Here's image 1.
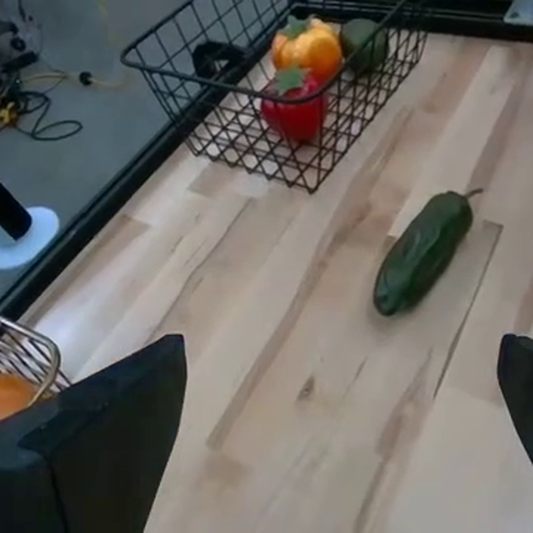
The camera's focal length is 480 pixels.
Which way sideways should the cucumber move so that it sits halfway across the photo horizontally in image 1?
Left
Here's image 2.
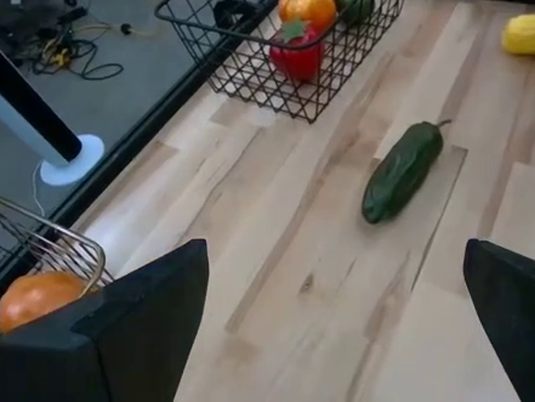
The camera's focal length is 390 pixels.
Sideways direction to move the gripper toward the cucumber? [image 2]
Right
